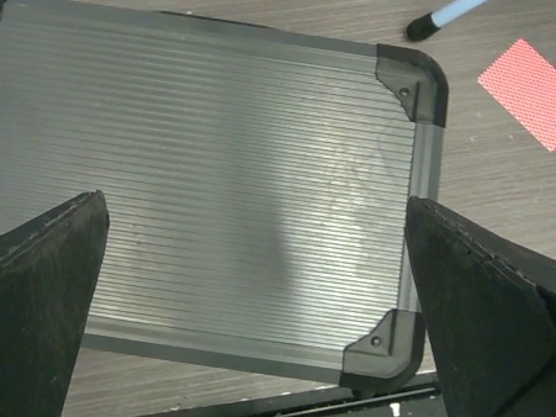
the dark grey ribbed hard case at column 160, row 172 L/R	left
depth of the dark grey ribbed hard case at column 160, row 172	318 mm
